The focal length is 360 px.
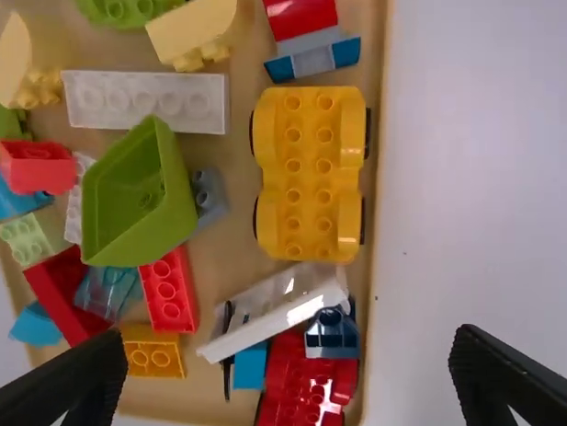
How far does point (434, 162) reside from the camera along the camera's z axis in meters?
0.201

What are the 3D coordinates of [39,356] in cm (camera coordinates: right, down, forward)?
(-19.9, 11.7, 29.1)

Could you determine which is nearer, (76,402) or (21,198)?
(76,402)

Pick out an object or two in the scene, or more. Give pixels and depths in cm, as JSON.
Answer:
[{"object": "pale yellow curved brick", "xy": [194, 31], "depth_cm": 17.0}, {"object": "long translucent brick", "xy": [144, 101], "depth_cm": 20.3}, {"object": "wooden tray", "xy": [243, 241], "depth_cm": 23.4}]

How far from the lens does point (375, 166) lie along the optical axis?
0.203 metres

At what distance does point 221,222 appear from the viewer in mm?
233

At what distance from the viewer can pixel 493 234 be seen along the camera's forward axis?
207mm

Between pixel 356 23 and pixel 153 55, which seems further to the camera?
pixel 153 55

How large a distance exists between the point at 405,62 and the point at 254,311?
0.174m

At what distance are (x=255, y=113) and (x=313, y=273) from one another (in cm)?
10.2

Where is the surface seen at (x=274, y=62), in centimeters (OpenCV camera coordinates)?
(-0.5, -7.7, 18.3)

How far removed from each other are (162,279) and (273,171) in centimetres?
11.2

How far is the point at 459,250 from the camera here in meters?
0.214

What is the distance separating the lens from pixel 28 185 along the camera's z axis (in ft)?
0.673

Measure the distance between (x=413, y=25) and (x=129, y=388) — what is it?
13.01 inches

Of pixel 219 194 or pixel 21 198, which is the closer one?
pixel 219 194

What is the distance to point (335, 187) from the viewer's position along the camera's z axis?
19.0 centimetres

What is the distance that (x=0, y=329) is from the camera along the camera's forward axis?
0.989ft
